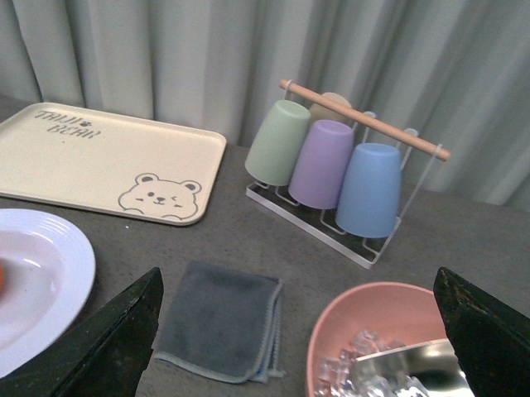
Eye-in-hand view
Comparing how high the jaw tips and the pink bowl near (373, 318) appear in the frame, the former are higher.
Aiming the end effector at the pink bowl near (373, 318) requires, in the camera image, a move down.
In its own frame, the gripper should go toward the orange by 0.304 m left and 0.189 m down.
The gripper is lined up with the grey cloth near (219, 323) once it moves 0.058 m left and 0.226 m down.
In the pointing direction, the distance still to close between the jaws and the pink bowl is 0.160 m.
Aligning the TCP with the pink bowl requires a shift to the right.
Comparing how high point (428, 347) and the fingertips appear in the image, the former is lower.
